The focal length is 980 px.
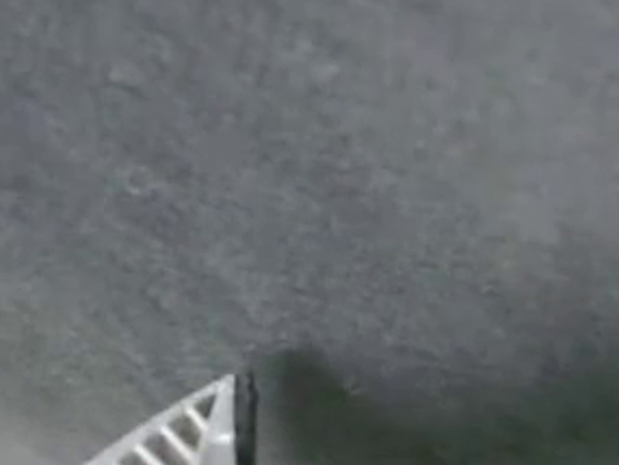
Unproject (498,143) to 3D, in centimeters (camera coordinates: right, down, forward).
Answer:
(1.9, -0.9, 9.9)

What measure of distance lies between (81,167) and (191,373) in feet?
0.115

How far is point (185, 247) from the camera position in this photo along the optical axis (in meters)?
0.126

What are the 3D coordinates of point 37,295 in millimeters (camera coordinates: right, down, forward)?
(-40, 9, 144)

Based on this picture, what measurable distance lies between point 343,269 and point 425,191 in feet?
0.055

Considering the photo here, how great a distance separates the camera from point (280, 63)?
10.3 centimetres

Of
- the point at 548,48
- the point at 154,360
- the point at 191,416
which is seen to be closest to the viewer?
the point at 548,48

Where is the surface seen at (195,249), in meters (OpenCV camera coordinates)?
(-0.014, 0.002, 0.125)

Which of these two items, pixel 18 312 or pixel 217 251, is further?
pixel 18 312

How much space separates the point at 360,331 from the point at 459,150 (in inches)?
1.25

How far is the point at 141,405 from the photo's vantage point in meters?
0.151

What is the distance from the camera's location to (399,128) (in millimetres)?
102

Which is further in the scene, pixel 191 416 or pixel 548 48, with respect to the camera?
pixel 191 416

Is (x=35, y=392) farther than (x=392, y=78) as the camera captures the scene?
Yes

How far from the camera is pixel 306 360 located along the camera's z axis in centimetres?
13.0

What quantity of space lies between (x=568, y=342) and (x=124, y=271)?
5.9cm

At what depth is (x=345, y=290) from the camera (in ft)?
0.392

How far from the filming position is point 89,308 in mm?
141

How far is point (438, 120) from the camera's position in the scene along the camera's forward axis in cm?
10.0

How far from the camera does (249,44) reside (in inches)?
4.06

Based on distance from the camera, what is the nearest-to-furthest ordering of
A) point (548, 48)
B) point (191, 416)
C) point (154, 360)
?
1. point (548, 48)
2. point (191, 416)
3. point (154, 360)

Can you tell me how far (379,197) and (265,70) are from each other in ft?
0.062
